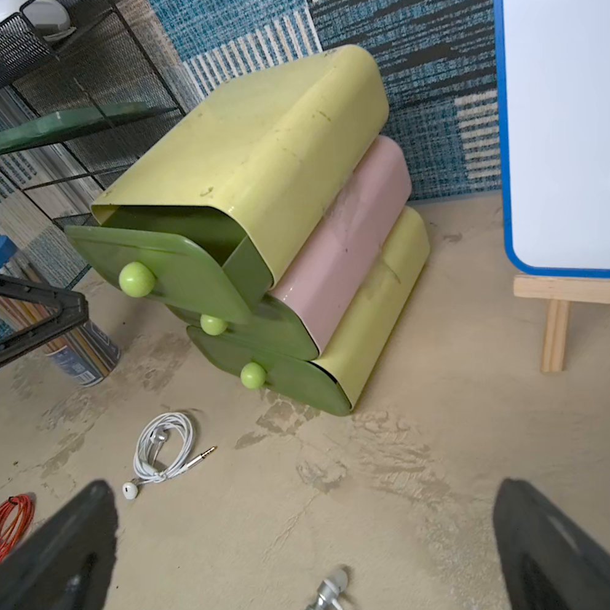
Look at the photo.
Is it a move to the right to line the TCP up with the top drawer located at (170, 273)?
No.
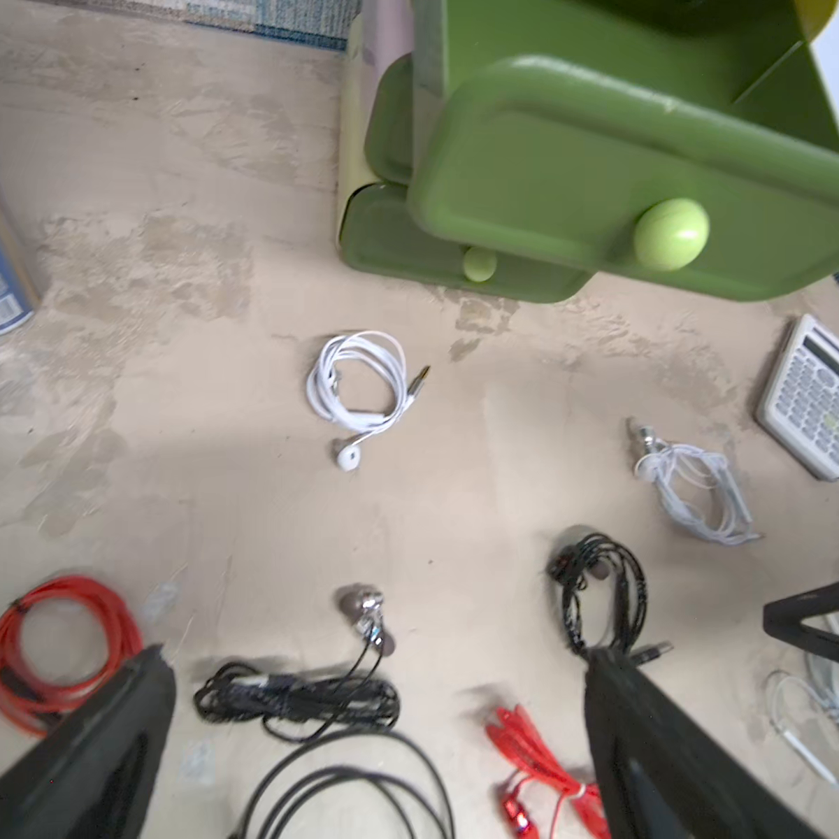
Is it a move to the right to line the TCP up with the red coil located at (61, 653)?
No.
